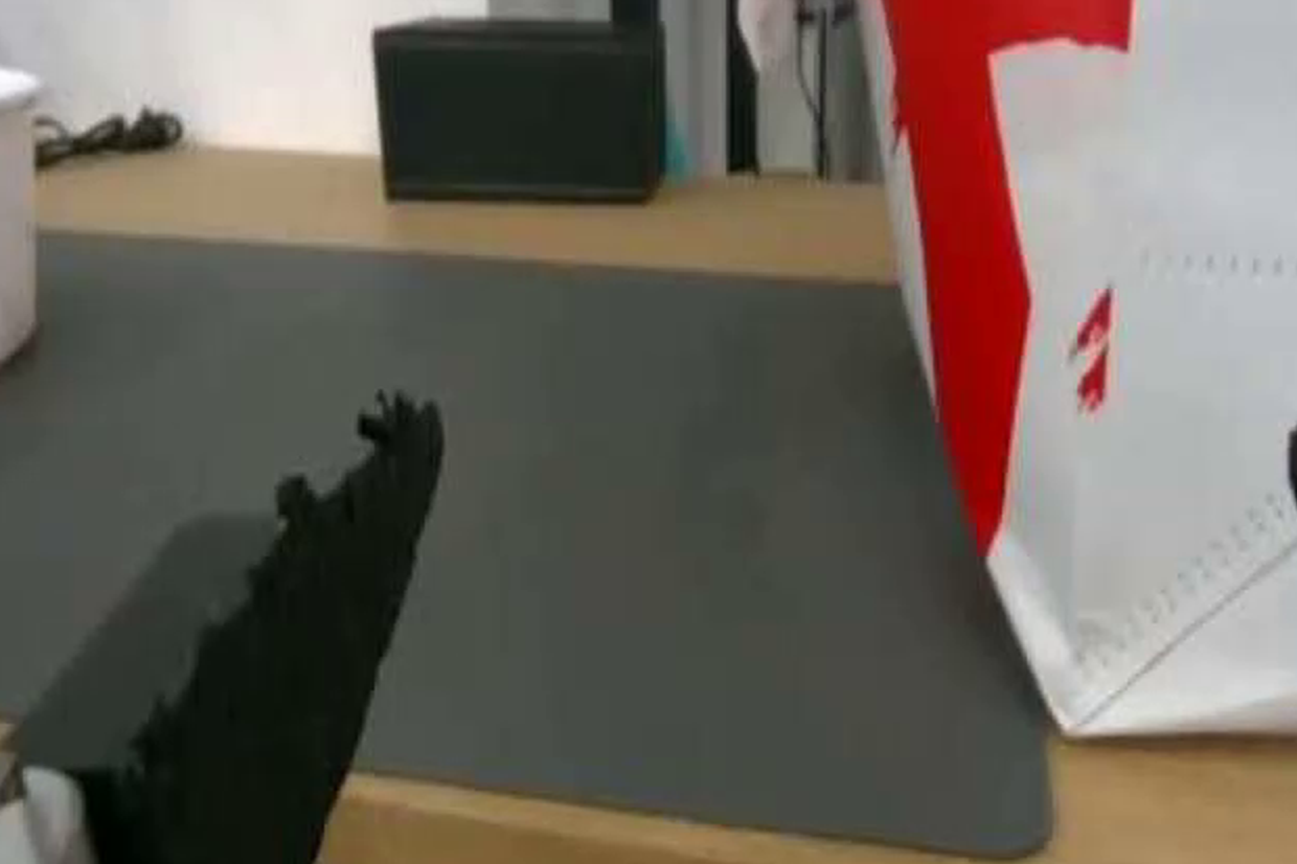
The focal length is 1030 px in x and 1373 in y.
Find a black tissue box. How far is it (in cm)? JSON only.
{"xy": [494, 107], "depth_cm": 74.9}
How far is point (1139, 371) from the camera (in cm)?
23.5
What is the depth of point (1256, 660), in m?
0.24
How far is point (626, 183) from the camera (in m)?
0.76
